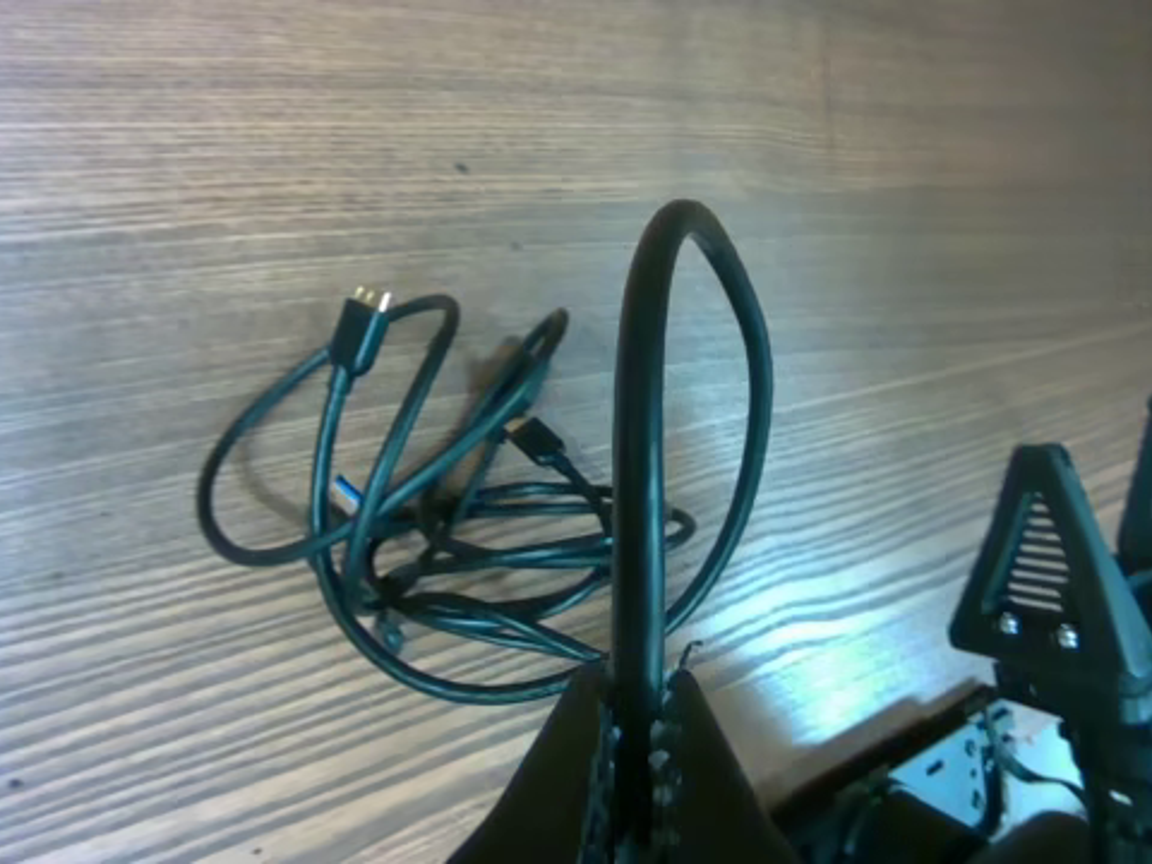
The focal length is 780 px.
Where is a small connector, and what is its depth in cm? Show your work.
Pixel: (363, 315)
Edge pixels: (347, 369), (373, 291)
Span in the image = sqrt((373 - 347)^2 + (369 - 291)^2) = 82 px
Actual span: about 3.5 cm
Distance = focal length * actual span / span in the image = 780 * 3.5 / 82 = 33.3 cm
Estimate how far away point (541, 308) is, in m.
0.37
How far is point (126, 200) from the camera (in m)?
0.28
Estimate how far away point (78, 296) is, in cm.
27.9
